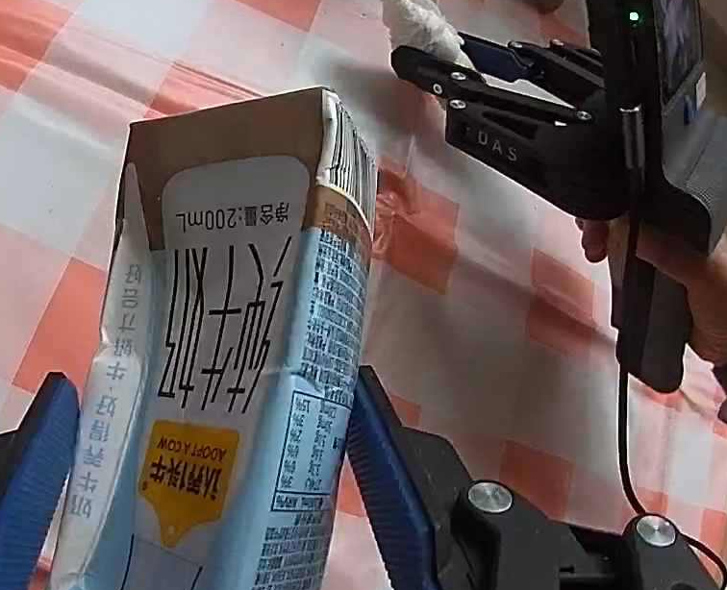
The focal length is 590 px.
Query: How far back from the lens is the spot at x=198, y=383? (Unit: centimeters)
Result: Looks like 10.1 cm.
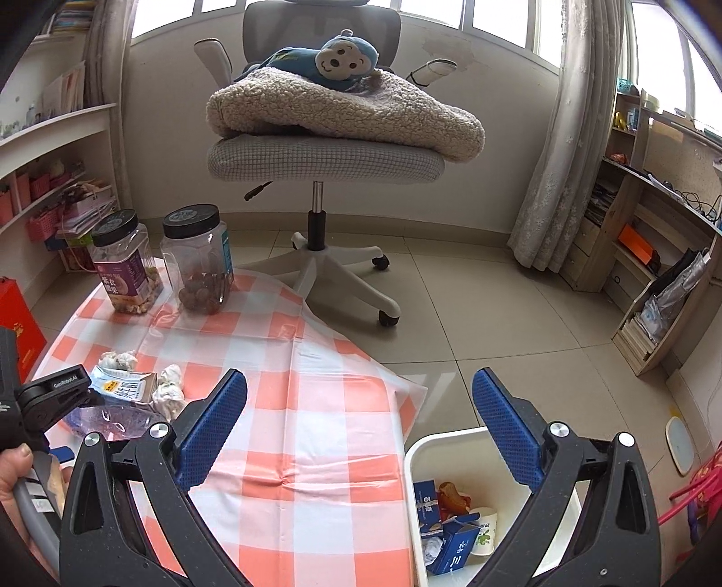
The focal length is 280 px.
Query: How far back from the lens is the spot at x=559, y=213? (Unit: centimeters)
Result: Looks like 98.0 cm.
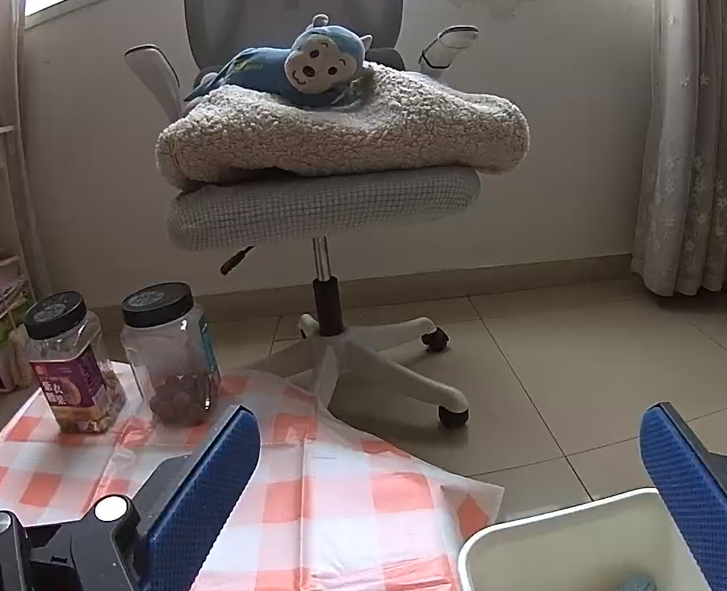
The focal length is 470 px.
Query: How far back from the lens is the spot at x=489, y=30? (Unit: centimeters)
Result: Looks like 117.4 cm.
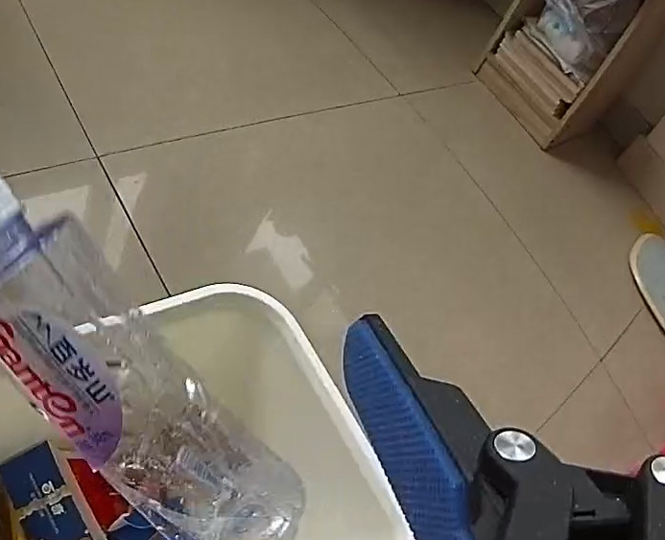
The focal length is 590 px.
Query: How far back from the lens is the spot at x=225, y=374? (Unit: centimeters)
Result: Looks like 40.6 cm.
